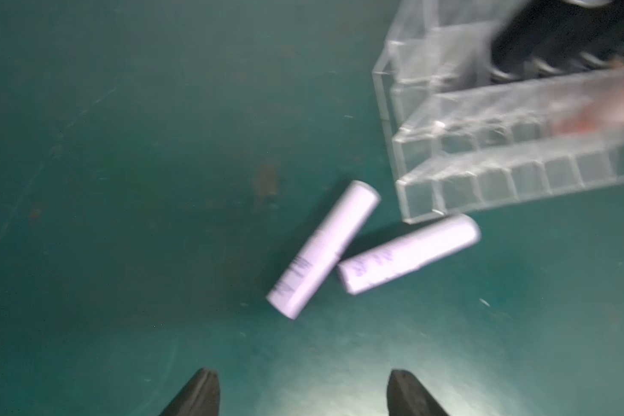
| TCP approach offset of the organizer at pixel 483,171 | 11 centimeters. |
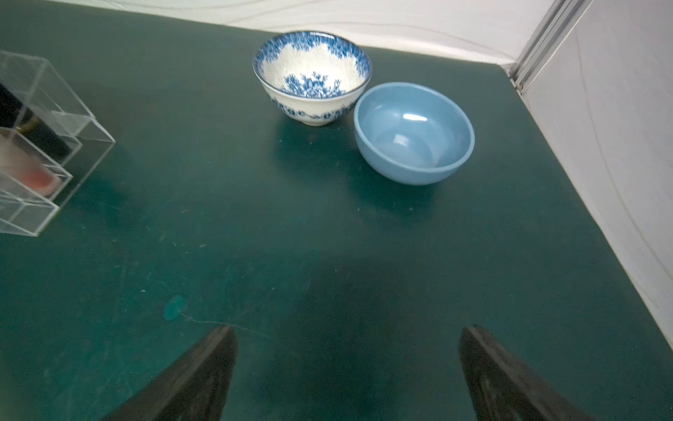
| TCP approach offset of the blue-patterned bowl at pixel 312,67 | 26 centimeters. |
